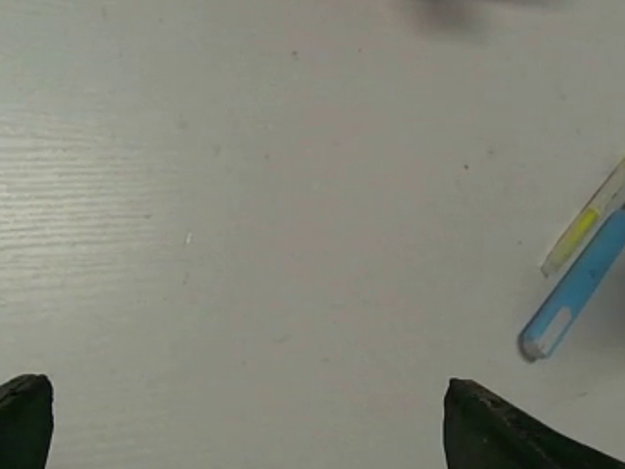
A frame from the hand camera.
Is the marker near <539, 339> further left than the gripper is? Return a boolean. false
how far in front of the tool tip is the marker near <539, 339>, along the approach about 15.0 cm
